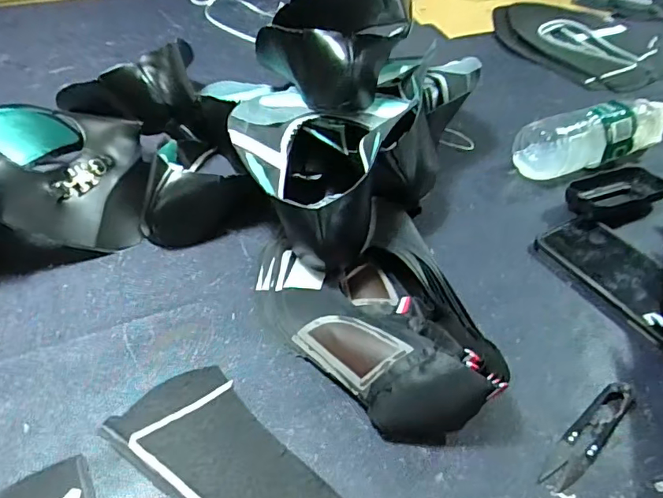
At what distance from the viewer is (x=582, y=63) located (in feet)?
2.678

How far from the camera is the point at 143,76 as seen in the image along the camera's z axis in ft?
1.632

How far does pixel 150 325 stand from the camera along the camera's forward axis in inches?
16.11

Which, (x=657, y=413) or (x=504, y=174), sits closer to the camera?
(x=657, y=413)

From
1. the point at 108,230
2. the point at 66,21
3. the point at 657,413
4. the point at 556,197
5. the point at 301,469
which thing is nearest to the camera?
the point at 301,469

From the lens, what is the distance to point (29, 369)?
1.234ft

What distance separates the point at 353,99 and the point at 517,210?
8.21 inches

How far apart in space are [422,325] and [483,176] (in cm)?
28.4

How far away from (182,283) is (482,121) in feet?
1.478

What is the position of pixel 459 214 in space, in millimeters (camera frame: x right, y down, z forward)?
(134, -36, 534)

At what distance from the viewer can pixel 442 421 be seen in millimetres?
339

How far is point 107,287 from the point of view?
43.5 centimetres

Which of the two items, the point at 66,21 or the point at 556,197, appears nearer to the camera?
the point at 556,197

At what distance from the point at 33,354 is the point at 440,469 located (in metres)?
0.304

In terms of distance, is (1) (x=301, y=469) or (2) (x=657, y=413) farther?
(2) (x=657, y=413)

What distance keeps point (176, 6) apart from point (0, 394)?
72.7 cm

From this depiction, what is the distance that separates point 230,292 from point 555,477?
27.9cm

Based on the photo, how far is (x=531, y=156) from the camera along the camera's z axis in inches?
22.27

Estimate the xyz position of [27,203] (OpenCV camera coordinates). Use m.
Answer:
(-0.244, -0.037, 0.414)

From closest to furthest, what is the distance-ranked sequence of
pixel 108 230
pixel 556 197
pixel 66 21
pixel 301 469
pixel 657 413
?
pixel 301 469
pixel 657 413
pixel 108 230
pixel 556 197
pixel 66 21

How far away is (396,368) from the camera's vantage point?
1.121 ft

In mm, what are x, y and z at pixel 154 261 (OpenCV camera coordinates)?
(-158, 11, 460)

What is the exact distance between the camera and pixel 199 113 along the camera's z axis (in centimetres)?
55.7
